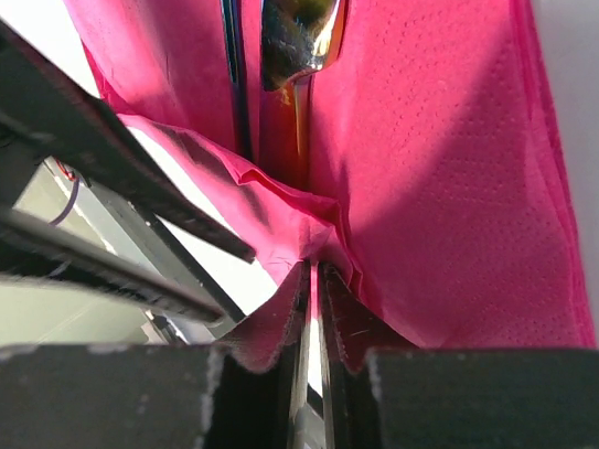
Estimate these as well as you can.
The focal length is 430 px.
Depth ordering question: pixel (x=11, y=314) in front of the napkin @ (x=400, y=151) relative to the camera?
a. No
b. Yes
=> a
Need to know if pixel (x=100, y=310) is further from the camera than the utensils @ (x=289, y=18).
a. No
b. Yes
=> b
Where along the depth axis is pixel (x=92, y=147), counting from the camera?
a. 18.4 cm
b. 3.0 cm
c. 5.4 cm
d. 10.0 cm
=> d
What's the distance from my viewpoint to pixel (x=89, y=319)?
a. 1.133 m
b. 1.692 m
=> b
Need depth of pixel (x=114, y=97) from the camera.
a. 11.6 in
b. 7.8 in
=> b
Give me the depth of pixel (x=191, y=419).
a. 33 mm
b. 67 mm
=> a
